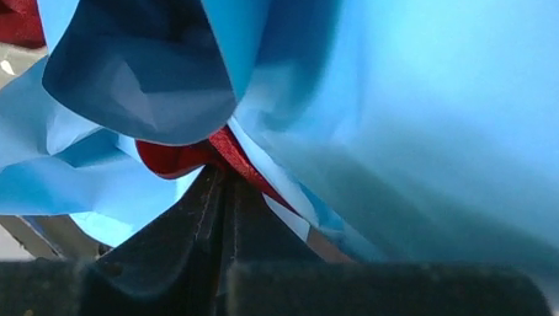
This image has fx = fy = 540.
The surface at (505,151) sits 0.098m from the camera.
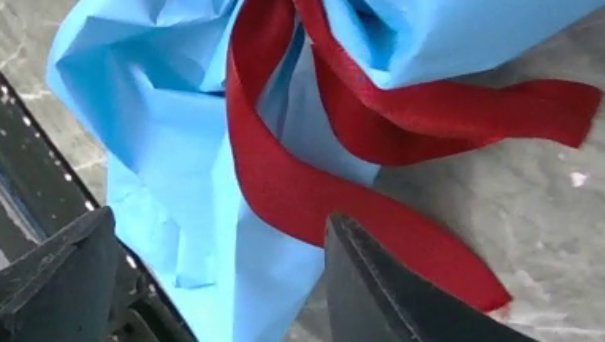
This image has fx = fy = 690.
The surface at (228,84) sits 0.184m from the camera.
